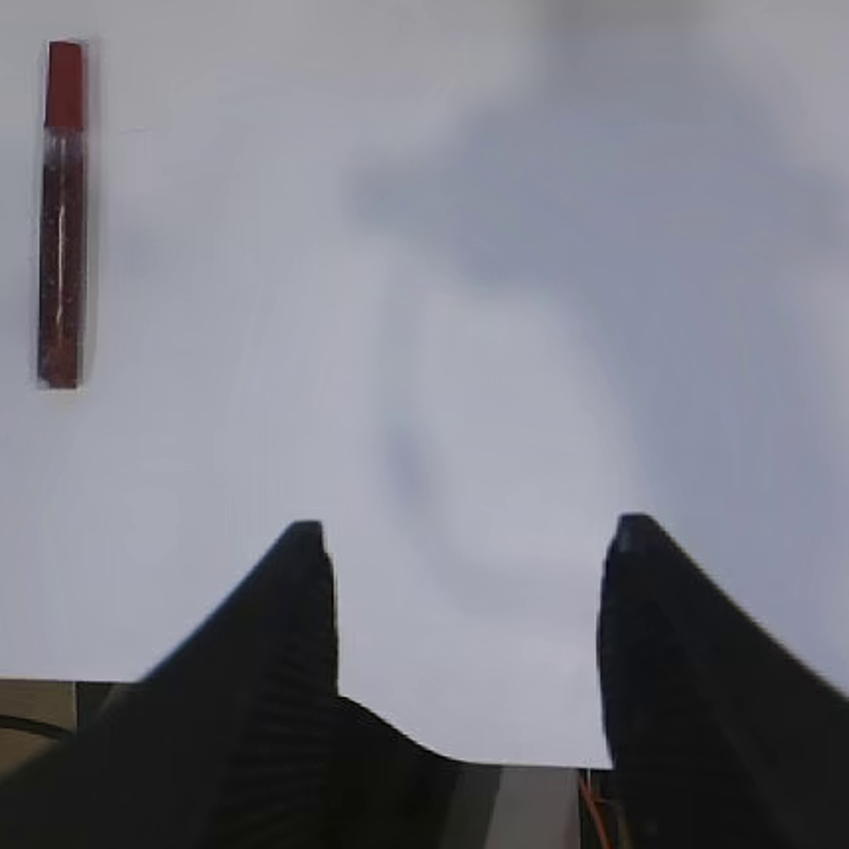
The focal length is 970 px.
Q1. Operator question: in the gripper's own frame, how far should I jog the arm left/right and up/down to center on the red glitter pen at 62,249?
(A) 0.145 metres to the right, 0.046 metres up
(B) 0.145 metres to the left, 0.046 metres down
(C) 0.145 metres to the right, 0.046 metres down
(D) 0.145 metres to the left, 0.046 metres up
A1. (B) 0.145 metres to the left, 0.046 metres down

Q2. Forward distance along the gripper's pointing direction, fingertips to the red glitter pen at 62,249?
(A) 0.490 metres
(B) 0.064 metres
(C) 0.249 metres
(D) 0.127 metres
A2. (C) 0.249 metres

